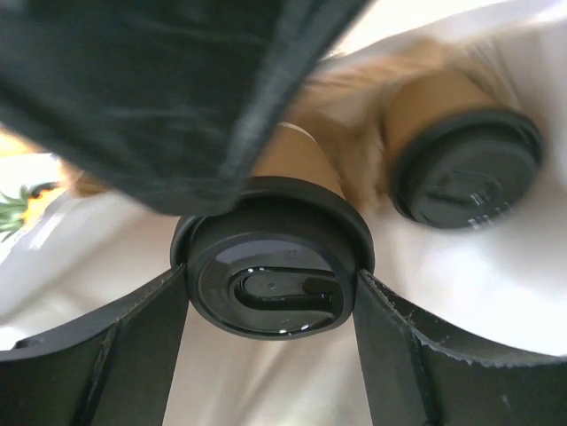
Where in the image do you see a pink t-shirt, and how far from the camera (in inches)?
I can't answer that: there isn't a pink t-shirt in the photo.

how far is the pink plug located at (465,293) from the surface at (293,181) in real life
This photo doesn't show any pink plug.

